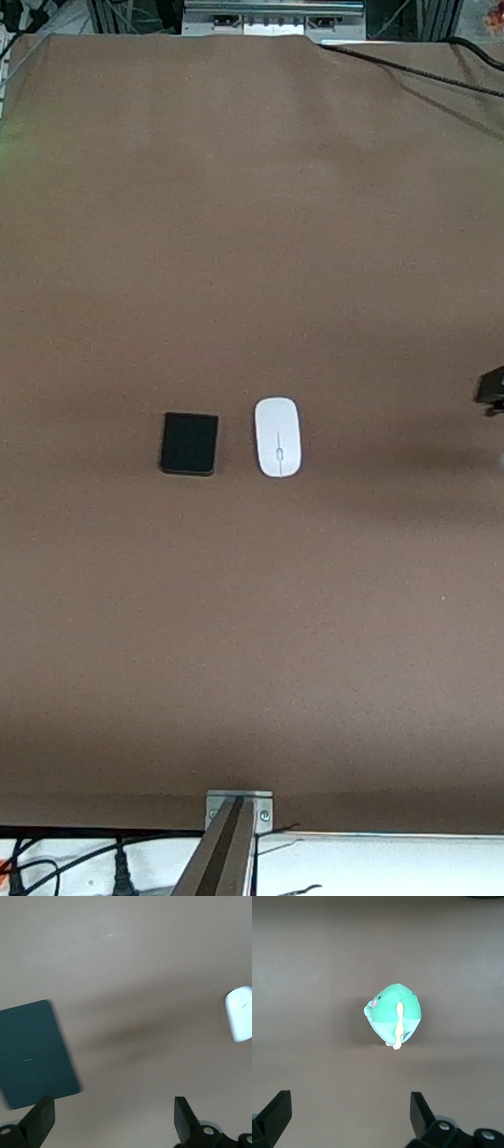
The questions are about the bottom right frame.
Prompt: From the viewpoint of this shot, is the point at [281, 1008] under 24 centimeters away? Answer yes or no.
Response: No.

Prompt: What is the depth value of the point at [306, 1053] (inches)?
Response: 22.5

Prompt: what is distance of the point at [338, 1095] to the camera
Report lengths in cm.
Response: 59.0

